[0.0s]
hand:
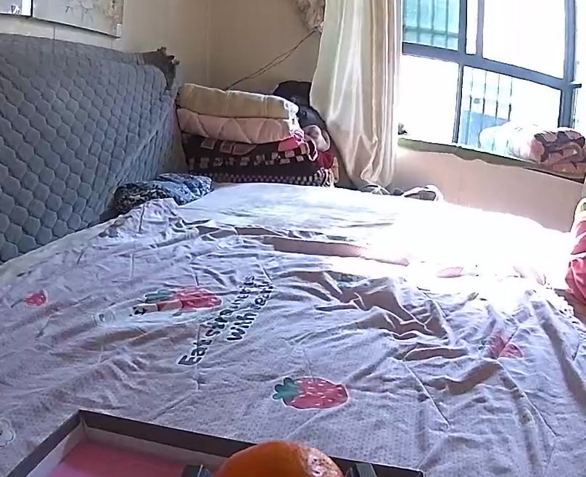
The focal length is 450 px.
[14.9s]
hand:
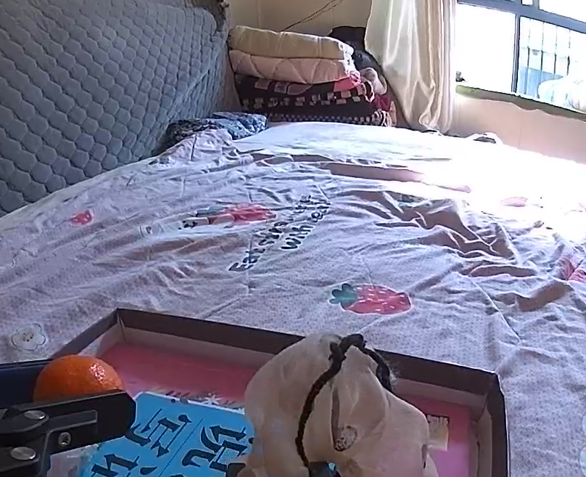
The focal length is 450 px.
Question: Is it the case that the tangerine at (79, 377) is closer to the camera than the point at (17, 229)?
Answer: Yes

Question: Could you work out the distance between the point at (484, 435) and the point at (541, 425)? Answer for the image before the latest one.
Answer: Around 3.0 inches

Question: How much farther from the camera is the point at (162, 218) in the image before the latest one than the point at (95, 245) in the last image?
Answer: 20.2 inches

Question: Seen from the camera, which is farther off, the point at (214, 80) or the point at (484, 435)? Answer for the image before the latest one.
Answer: The point at (214, 80)

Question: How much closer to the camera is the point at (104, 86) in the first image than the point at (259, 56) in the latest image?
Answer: 19.0 inches

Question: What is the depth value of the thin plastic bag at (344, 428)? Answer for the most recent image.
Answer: Around 4.0 inches

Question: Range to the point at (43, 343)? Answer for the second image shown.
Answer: Around 13.4 inches

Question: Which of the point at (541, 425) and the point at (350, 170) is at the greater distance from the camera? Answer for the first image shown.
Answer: The point at (350, 170)

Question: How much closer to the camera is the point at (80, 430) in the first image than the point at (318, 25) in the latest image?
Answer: 86.3 inches

